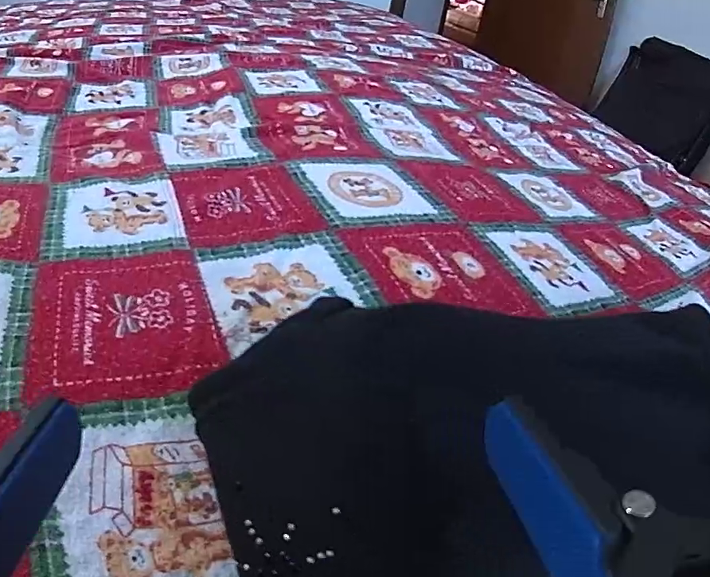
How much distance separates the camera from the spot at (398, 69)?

around 0.658 m

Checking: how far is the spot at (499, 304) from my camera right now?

around 0.270 m

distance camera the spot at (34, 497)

around 0.079 m

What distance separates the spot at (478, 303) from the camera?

around 0.265 m

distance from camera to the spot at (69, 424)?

around 0.099 m

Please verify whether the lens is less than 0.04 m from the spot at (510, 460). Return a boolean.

false

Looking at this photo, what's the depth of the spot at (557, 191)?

around 0.444 m

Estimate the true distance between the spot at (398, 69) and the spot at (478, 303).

around 0.509 m

